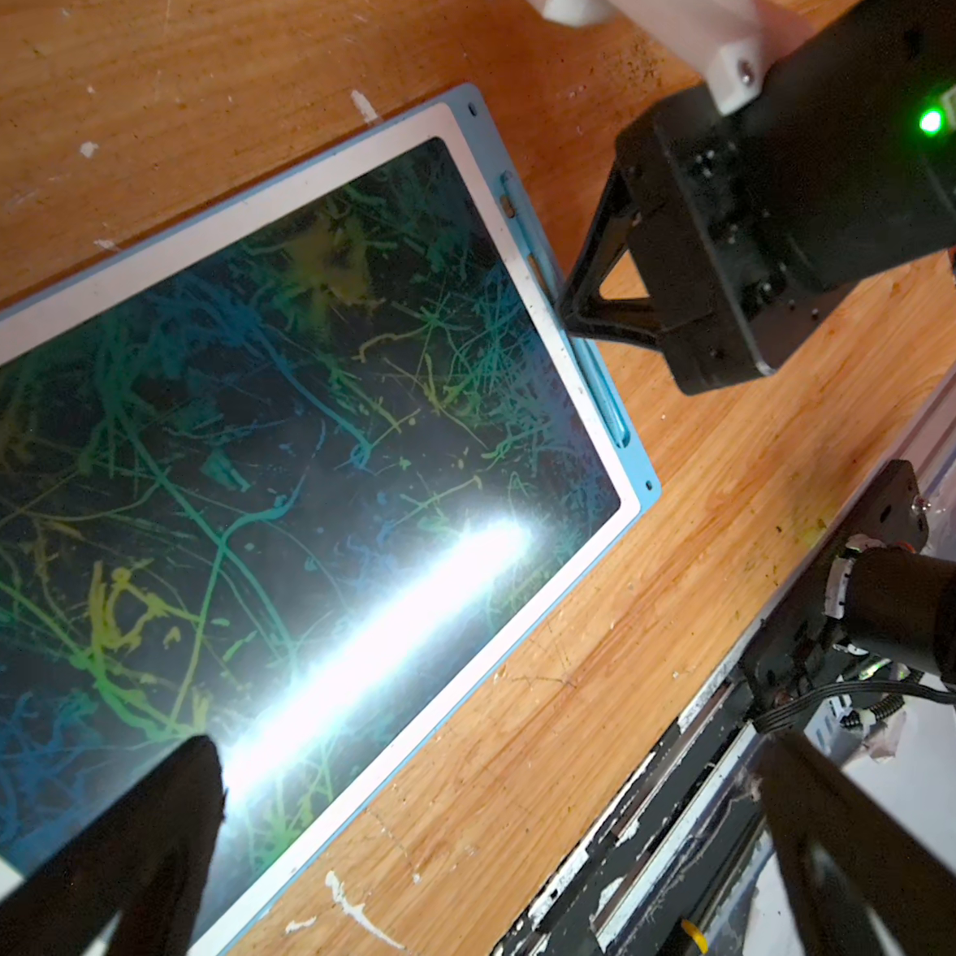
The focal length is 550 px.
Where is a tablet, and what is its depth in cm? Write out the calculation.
Location: (233, 497)
Edges: (14, 307), (296, 873)
Span in pixels = √((296 − 14)² + (873 − 307)²) = 632 px
Physical span ≈ 19.3 cm
Distance = focal length × physical span / span in pixels = 550 × 19.3 / 632 = 16.8 cm
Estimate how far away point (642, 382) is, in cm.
26.8
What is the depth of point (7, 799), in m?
0.154
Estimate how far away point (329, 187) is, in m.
0.189
